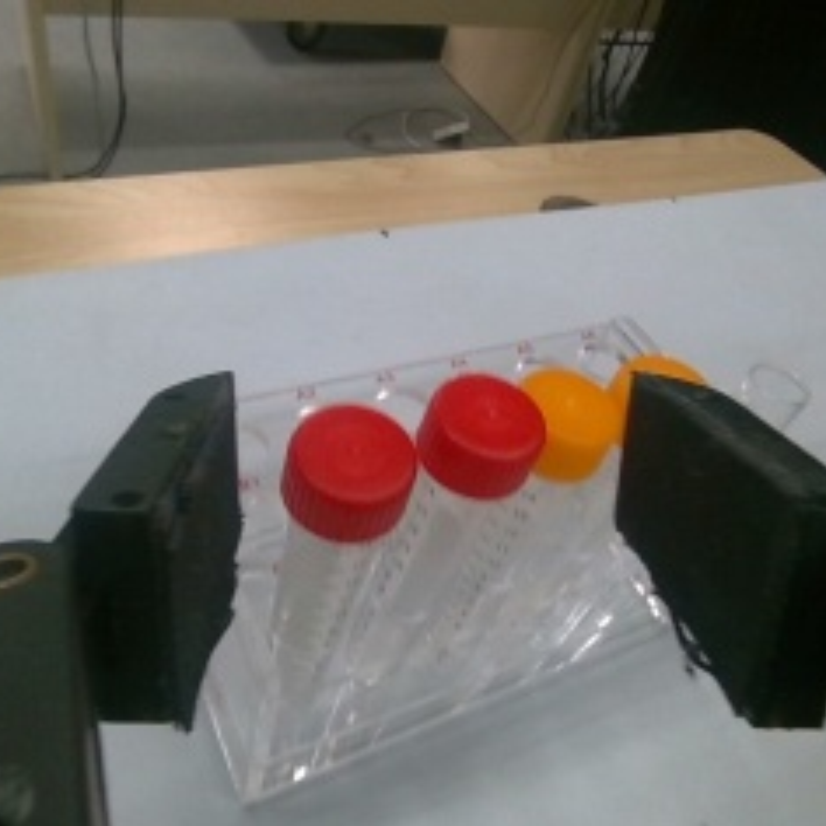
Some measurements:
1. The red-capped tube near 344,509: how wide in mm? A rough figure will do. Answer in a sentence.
The real-world width of the red-capped tube near 344,509 is close to 19 millimetres.
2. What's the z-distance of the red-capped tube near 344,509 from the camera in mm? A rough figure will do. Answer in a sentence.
From where the picture was taken, the red-capped tube near 344,509 is about 115 millimetres away.
